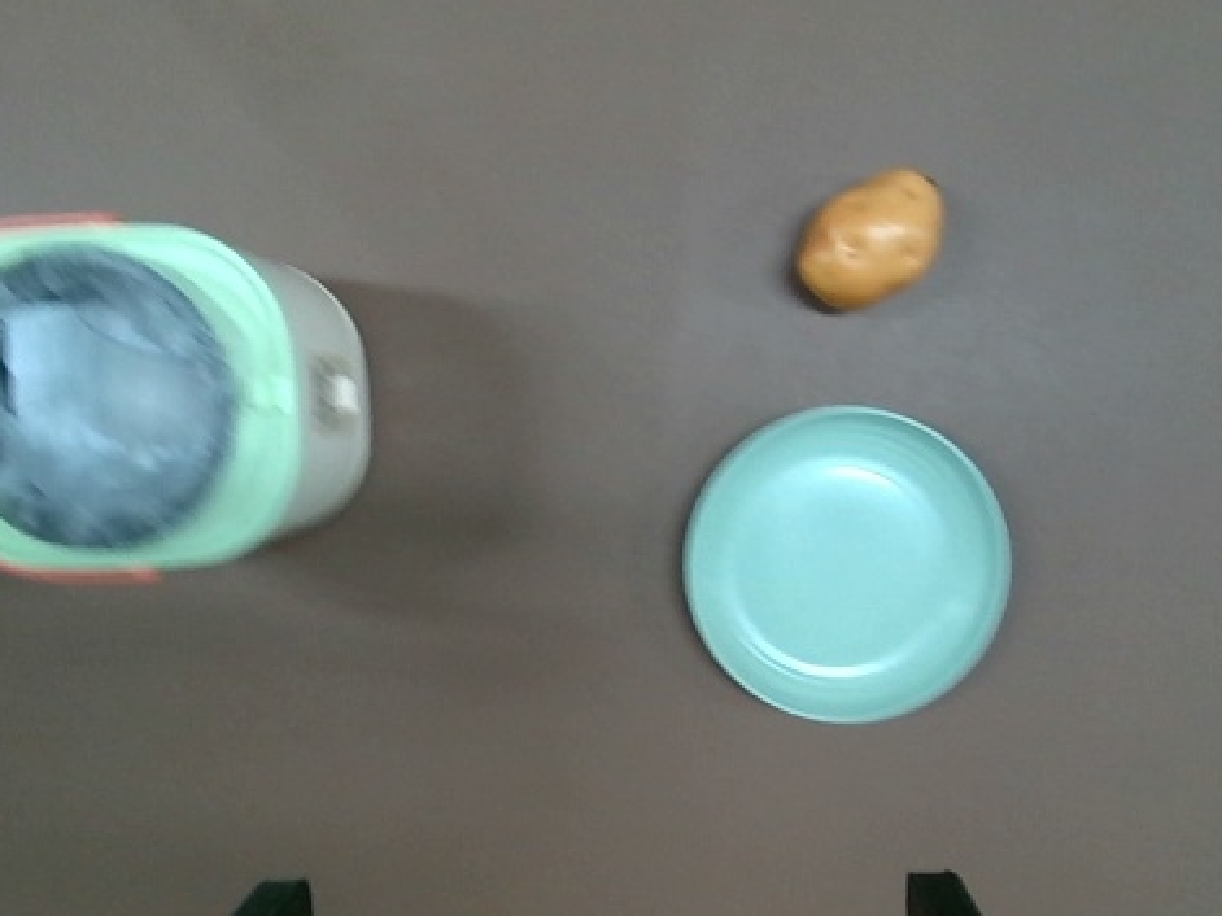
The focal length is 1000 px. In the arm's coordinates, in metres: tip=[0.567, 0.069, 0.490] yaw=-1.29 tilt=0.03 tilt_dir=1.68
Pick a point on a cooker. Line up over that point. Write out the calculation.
Cooker: at (128, 403)
Going straight down, the gripper lands at: (692, 514)
Error right in the picture ≈ -0.252 m
Error up in the picture ≈ 0.076 m
Picture right, in the arm's axes = (cos(yaw), sin(yaw)) = (cos(-1.29), sin(-1.29)) = (0.277, -0.961)
Picture up, in the arm's axes = (-sin(yaw), cos(yaw)) = (0.961, 0.277)
Move = error right × picture right + error up × picture up = -0.252 × (0.277, -0.961) + 0.076 × (0.961, 0.277) = (0.003, 0.263) m
Target = tip + move = (0.567, 0.069) + (0.003, 0.263) = (0.570, 0.332) m
Distance to move = √(0.003² + 0.263²) = 0.263 m
Already lined up (within 0.02 m)? 0.263 ≥ 0.02, so no
